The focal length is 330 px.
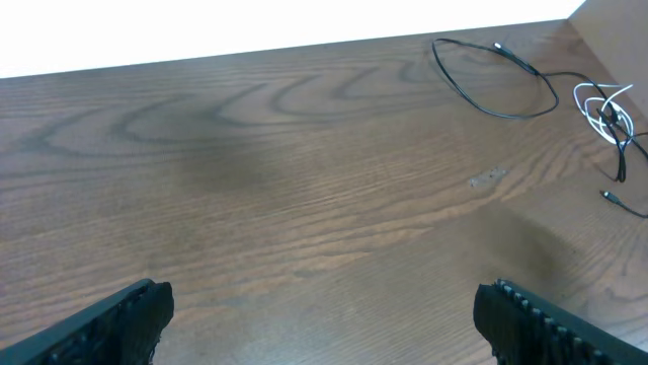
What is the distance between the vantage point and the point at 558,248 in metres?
0.513

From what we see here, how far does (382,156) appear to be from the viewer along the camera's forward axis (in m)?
0.498

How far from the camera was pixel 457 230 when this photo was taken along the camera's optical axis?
1.570ft

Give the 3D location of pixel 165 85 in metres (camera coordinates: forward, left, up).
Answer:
(0.454, 0.223, 0.135)

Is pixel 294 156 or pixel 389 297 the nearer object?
pixel 389 297

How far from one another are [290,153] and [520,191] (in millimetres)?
386

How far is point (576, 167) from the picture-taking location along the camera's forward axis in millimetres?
600

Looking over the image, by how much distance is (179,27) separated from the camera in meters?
0.432

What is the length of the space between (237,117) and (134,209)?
0.178 meters

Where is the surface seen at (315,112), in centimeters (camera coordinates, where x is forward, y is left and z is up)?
(50.0, 1.7, 10.7)

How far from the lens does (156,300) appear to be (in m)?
0.090

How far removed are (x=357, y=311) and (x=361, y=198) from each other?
5.87 inches

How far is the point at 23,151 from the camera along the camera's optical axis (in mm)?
372

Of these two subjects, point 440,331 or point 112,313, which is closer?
point 112,313

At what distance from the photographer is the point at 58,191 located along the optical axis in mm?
365

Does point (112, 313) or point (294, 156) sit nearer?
point (112, 313)

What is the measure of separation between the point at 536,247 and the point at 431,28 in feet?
1.453

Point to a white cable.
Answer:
[625, 117]
